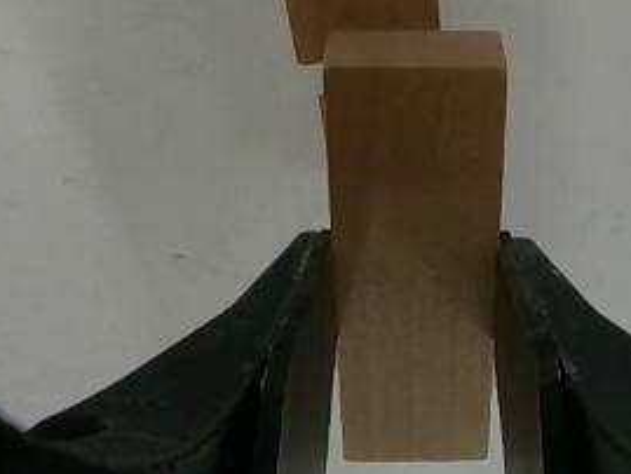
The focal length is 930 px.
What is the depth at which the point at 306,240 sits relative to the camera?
5.62 inches

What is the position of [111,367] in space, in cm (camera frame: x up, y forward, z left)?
(-3.6, 27.3, 5.6)

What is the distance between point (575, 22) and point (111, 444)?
0.550ft

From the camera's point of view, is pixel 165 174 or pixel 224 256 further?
pixel 224 256

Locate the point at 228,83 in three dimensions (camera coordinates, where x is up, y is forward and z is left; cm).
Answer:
(3.5, 21.1, 1.9)

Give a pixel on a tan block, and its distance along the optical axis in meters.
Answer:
[416, 132], 0.125 meters

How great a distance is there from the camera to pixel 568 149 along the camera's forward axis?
9.16 inches

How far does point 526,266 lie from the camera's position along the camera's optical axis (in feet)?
0.404

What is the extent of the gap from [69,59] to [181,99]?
26 mm

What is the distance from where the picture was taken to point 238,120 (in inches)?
8.61

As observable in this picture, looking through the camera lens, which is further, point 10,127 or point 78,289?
point 78,289

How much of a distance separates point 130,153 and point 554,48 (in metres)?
0.103

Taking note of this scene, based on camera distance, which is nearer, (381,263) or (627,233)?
(381,263)

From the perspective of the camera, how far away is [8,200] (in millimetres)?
229

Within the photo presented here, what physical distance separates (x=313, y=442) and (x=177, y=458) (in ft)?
0.178

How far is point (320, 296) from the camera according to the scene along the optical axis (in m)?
0.123

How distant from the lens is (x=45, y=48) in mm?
202

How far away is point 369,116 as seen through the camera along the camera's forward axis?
12.4 cm
